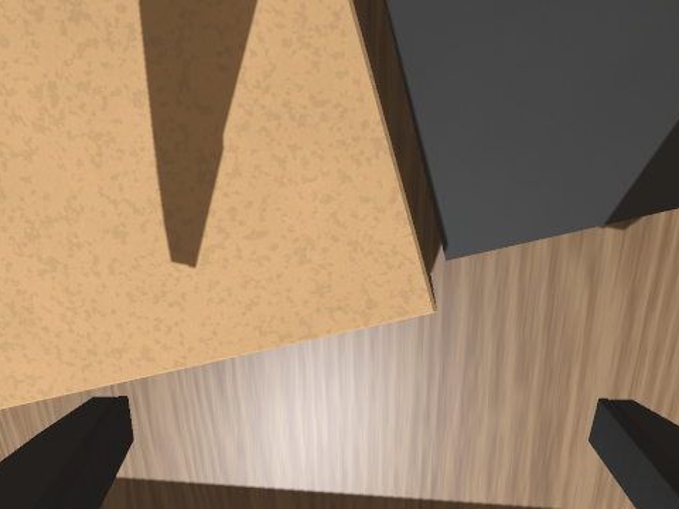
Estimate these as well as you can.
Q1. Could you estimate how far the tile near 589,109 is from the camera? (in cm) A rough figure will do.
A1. about 12 centimeters

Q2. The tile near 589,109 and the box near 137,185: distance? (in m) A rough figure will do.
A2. about 0.10 meters

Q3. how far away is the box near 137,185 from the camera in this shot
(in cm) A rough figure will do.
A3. about 12 centimeters

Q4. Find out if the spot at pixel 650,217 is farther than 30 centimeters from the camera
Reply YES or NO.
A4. NO

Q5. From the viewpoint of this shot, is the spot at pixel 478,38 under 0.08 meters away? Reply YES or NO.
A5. NO

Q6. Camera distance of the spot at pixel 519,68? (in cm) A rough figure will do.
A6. about 12 centimeters

